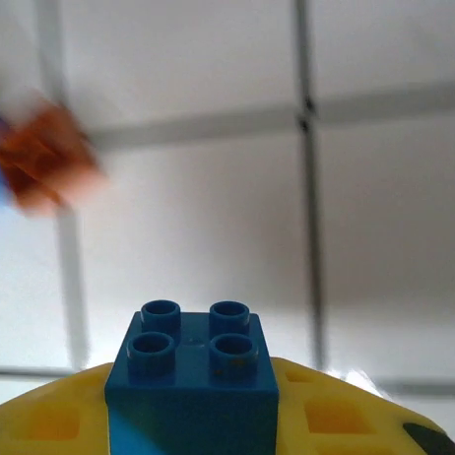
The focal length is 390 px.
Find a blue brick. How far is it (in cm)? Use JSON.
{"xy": [192, 389], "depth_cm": 6.0}
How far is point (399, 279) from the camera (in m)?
0.14
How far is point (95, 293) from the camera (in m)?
0.17
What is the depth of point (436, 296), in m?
0.13
